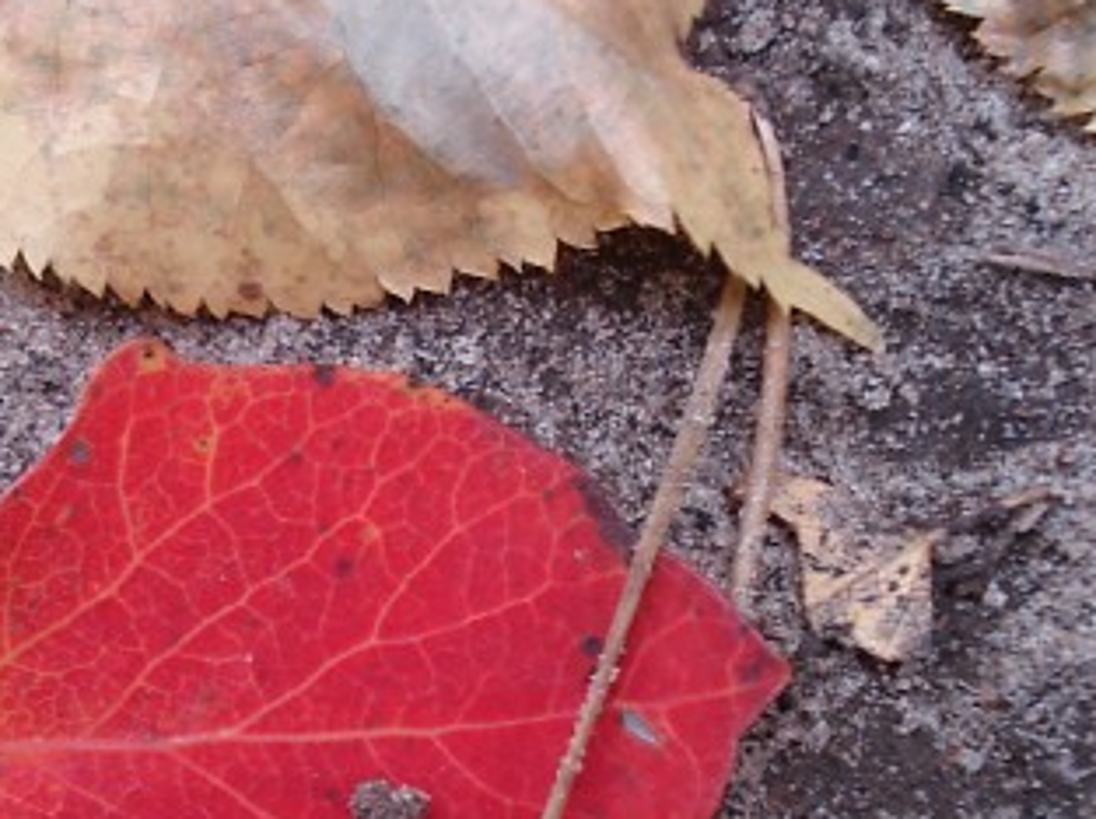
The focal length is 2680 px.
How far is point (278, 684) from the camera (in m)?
0.153
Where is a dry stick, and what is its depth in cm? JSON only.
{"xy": [737, 589], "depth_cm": 15.6}
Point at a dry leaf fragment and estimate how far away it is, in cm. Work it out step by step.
Location: (880, 565)
Opposite edges: (803, 572), (1038, 519)
Apparent size = sqrt((1038 - 803)^2 + (572 - 519)^2) = 241 px
Actual size ≈ 1.4 cm
Depth = focal length * actual size / apparent size = 2680 * 1.4 / 241 = 15.6 cm
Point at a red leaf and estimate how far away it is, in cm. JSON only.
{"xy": [264, 729], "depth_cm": 15.3}
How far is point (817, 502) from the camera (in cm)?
15.8
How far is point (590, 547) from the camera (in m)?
0.152
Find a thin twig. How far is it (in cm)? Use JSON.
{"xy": [572, 761], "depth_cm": 15.0}
